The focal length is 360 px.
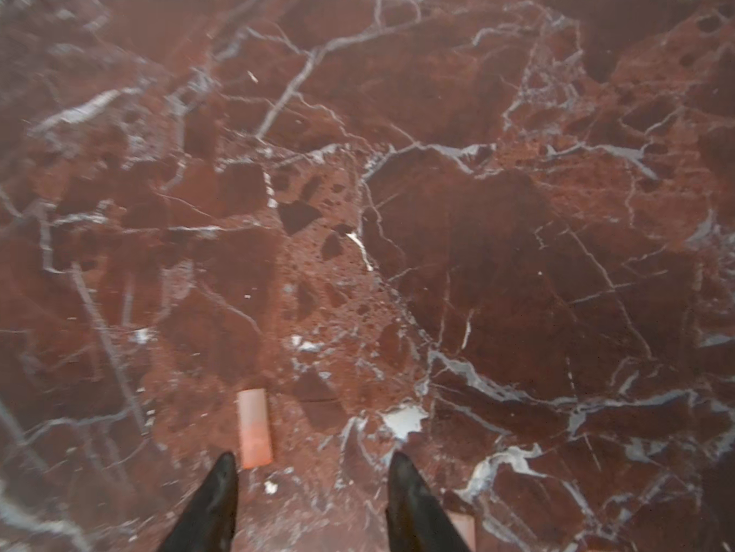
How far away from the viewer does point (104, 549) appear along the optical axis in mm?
191

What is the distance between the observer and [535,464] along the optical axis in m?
0.185

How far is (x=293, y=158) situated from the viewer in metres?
0.250

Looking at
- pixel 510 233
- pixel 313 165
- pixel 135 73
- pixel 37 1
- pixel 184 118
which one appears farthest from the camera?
pixel 37 1

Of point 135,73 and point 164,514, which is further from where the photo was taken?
point 135,73

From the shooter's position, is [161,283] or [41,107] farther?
[41,107]

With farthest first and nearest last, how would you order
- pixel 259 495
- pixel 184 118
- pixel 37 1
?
1. pixel 37 1
2. pixel 184 118
3. pixel 259 495

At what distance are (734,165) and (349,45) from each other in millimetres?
232

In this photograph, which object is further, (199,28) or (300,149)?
(199,28)

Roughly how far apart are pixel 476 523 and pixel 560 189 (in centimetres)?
16.5

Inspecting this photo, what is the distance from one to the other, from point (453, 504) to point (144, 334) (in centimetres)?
20.2

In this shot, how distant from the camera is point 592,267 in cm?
20.7

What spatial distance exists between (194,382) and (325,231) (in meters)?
0.119

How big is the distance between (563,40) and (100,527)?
39.4cm

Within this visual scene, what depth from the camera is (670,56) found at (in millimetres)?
236

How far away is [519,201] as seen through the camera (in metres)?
0.221

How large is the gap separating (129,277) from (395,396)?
0.198 meters

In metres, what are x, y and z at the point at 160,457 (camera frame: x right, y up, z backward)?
(-0.122, -0.100, -0.202)

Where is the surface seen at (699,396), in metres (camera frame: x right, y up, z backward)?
(0.141, -0.048, -0.187)

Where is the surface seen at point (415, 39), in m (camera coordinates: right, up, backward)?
(0.032, 0.159, -0.265)

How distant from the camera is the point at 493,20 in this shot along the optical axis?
260 millimetres

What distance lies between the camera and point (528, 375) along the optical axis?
0.196 metres

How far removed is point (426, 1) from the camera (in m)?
0.274
